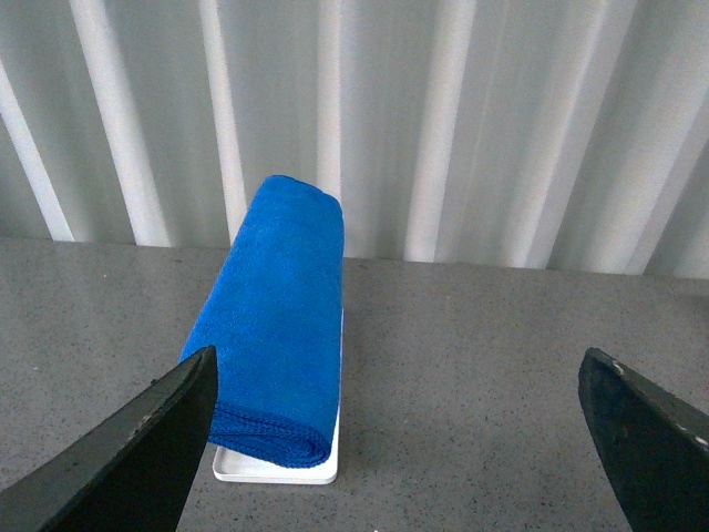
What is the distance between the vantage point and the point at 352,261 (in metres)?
0.723

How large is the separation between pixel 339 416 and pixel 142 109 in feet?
1.633

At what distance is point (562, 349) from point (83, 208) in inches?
29.89

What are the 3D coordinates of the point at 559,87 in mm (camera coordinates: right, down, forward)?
(271, -244, 578)

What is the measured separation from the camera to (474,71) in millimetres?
561

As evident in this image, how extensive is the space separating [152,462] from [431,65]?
0.597 metres

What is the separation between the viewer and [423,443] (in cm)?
42.4

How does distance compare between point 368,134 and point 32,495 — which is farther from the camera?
point 368,134

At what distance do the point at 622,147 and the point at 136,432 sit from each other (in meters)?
0.736

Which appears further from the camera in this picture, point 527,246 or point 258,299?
point 527,246

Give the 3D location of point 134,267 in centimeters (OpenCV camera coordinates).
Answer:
(-33.3, -0.7, 66.7)

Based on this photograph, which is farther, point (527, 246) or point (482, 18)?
point (527, 246)

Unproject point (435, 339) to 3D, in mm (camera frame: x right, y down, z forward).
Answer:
(104, 85, 560)

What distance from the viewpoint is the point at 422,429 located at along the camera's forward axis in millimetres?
440

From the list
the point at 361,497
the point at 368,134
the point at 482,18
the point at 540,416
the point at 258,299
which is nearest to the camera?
the point at 258,299

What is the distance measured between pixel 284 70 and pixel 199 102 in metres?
0.130

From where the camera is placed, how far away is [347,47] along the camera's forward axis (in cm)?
54.7

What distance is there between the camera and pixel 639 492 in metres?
0.082

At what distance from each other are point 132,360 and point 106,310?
0.378 feet

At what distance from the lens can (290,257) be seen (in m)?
0.378

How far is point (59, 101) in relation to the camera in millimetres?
633

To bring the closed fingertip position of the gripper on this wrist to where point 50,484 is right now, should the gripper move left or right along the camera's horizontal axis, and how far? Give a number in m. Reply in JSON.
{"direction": "left", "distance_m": 0.051}

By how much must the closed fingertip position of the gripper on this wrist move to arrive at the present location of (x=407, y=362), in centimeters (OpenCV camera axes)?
(5.4, 8.5, 41.9)

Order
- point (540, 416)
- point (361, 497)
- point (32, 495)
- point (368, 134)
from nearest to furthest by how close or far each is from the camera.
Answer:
point (32, 495) < point (361, 497) < point (540, 416) < point (368, 134)

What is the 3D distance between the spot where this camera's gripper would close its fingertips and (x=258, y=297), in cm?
24.3

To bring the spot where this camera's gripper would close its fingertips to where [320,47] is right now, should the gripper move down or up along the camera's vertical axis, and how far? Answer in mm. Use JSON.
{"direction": "up", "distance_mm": 309}

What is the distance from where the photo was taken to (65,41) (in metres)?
0.590
